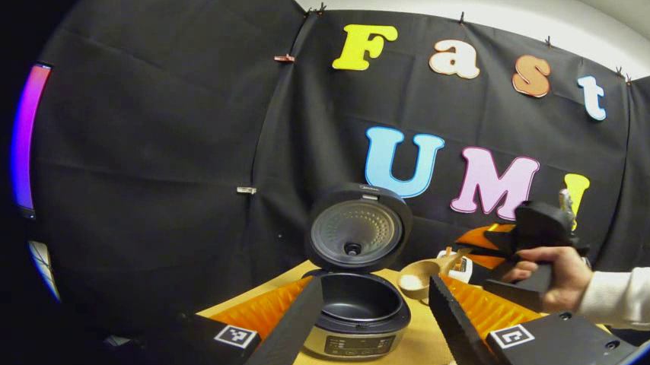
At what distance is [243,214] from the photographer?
1.150 metres

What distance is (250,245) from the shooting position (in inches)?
46.41

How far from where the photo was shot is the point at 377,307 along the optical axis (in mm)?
506

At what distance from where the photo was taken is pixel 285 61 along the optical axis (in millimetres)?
1178

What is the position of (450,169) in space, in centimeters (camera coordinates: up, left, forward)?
(5.9, -50.9, 91.9)

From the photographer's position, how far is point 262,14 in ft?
2.995

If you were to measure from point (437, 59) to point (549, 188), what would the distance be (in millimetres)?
859

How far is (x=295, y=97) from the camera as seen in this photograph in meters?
1.189

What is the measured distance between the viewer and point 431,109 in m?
0.955

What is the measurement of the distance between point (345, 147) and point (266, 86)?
0.532 metres

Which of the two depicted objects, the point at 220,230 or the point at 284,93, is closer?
the point at 220,230

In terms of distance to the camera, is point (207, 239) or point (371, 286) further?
point (207, 239)

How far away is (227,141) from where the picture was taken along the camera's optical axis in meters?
1.002

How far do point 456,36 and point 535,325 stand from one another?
53.01 inches

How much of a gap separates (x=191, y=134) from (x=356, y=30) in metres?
1.027

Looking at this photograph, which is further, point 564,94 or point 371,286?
point 564,94

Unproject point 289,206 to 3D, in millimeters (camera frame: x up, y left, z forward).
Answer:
(-131, 175, 1188)
